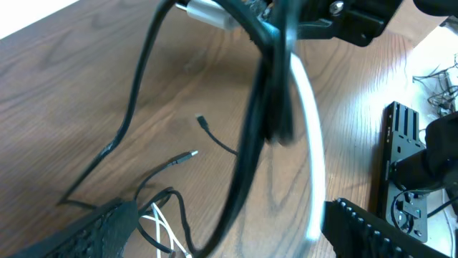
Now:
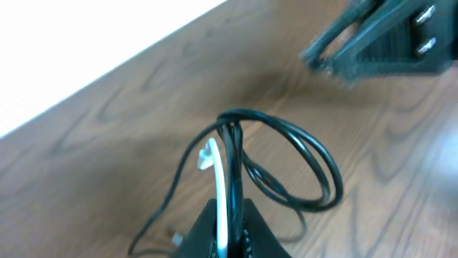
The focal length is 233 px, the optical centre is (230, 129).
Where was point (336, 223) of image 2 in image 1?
[255, 180]
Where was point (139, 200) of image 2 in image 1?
[47, 187]
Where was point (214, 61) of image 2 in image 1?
[129, 34]
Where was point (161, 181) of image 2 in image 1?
[73, 164]
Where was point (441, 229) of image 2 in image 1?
[336, 173]
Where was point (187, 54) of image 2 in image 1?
[96, 27]
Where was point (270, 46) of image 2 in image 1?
[189, 20]
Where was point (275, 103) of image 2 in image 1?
[195, 76]
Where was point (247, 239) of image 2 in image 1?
on the gripper
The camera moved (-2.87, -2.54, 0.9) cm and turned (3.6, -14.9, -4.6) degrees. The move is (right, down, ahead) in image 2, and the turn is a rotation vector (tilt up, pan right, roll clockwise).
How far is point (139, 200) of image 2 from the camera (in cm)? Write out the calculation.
Match in image 1: (47, 187)
Lens distortion: small
Without the rotation = (47, 187) rotated by (-3.6, 14.9, 4.6) degrees = (124, 182)
Parallax in y = 182 - 200 = -18 px
Pixels from centre = 182 - 129 = 53 px
Depth = (focal length · move down - pixels from centre · move ahead) / parallax = (233 · (-2.54) - 53 · 0.9) / (-18) = (-591.82 - 47.7) / (-18) = -639.52 / (-18) = 35.5 cm
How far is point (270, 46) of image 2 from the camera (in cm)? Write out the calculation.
Match in image 1: (189, 20)
Lens distortion: small
Without the rotation = (189, 20) rotated by (-3.6, 14.9, 4.6) degrees = (258, 38)
Parallax in x = 258 - 270 = -12 px
Pixels from centre = 258 - 230 = 28 px
Depth = (focal length · move right - pixels from centre · move ahead) / parallax = (233 · (-2.87) - 28 · 0.9) / (-12) = (-668.71 - 25.2) / (-12) = -693.91 / (-12) = 57.8 cm
